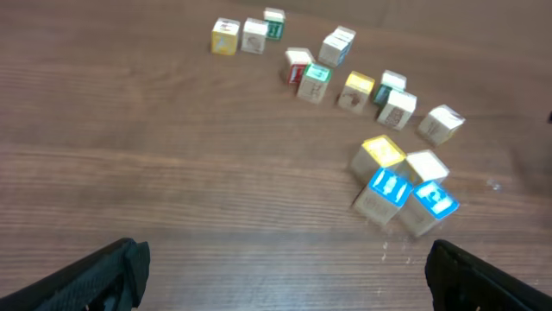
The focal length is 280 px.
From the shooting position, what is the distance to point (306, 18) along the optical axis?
20.19 inches

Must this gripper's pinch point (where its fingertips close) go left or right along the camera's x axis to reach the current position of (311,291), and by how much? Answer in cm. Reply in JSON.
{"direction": "right", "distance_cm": 2.3}

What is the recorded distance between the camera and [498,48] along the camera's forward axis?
61.2 centimetres

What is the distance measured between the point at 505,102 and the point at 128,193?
538mm

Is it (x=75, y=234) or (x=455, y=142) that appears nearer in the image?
(x=75, y=234)

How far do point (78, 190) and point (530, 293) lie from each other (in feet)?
0.797

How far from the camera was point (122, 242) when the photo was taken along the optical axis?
85mm

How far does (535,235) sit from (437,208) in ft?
0.431

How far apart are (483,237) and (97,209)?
31.4cm

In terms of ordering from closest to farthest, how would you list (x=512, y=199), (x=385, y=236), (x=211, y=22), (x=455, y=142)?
(x=385, y=236) < (x=512, y=199) < (x=455, y=142) < (x=211, y=22)

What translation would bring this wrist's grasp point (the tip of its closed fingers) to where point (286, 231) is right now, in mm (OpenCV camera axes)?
(8, 23, 116)

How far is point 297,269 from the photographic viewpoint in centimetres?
19.4

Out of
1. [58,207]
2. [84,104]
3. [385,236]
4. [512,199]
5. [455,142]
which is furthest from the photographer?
[455,142]

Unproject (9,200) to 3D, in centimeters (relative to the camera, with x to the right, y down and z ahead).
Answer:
(-18.0, 3.0, 18.6)

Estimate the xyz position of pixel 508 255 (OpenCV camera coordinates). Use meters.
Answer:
(0.198, 0.085, 0.238)

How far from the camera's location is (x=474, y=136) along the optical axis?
355 mm

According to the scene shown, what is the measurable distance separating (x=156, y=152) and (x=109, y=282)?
6.92 inches

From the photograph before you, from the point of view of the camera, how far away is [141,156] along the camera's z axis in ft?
0.759

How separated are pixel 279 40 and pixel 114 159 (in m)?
0.303

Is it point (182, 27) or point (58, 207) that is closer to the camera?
point (58, 207)

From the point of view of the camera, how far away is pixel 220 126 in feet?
0.899

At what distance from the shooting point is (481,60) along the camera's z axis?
0.547m

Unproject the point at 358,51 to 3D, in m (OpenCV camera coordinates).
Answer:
(0.132, -0.173, 0.458)

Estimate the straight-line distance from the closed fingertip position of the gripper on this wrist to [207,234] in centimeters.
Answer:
11.6

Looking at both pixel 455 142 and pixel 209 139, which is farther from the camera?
pixel 455 142

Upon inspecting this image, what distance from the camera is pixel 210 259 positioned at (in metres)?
0.187

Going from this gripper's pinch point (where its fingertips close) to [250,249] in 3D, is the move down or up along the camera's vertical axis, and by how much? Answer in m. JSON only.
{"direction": "down", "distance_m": 0.031}
